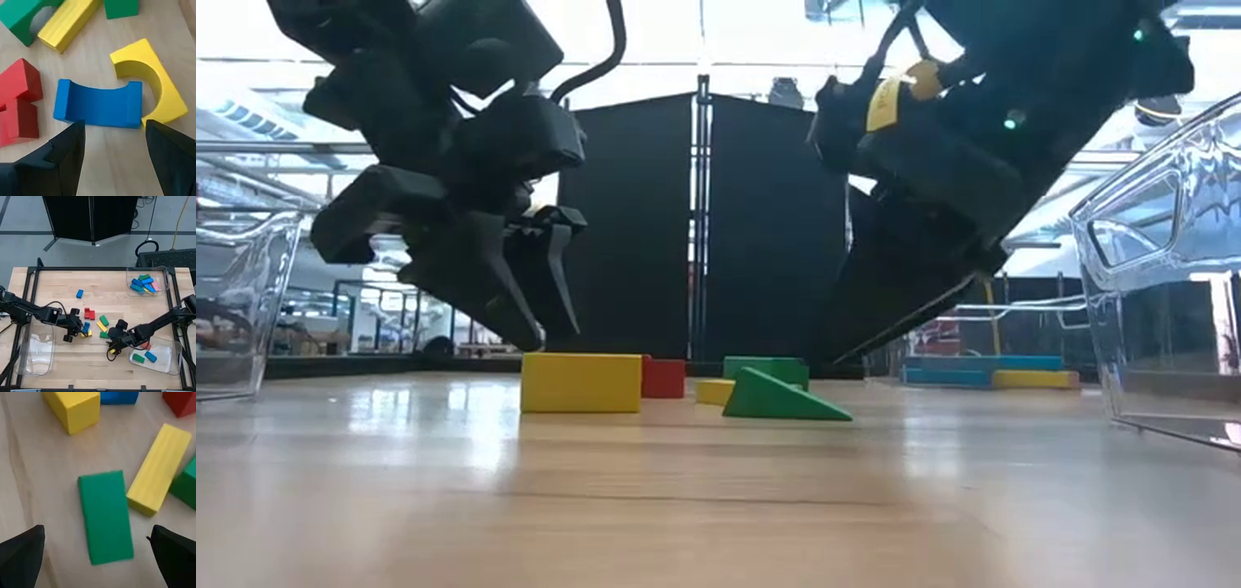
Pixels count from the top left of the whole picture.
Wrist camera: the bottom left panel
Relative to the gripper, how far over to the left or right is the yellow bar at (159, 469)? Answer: Maybe 4.4 cm to the right.
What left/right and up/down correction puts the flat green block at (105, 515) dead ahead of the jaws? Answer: It needs 0.4 cm to the right and 0.1 cm up.
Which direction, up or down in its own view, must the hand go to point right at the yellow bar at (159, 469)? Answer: Looks like up.
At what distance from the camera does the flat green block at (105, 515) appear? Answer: I'd estimate 12.7 cm.
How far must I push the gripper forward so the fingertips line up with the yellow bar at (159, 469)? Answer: About 4.2 cm, forward only.
